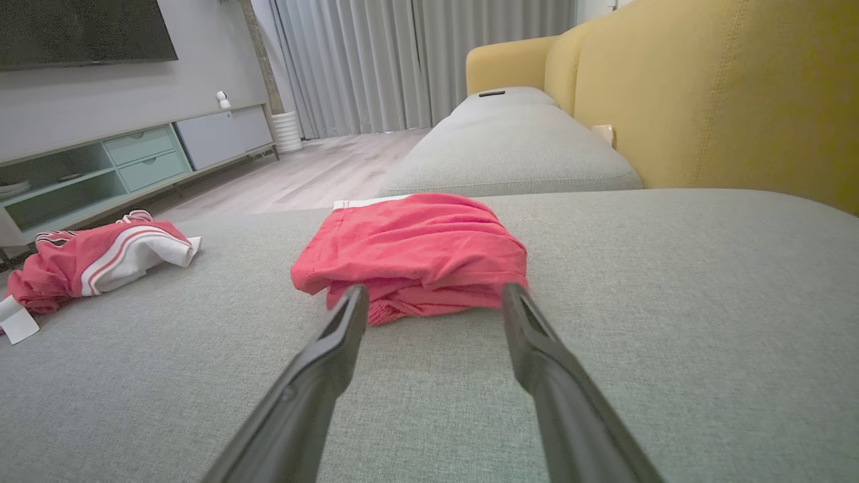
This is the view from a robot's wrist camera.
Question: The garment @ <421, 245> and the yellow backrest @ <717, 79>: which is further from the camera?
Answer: yellow backrest

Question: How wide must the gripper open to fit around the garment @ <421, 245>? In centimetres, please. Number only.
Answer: 16.2

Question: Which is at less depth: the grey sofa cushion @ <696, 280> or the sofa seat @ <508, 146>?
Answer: grey sofa cushion

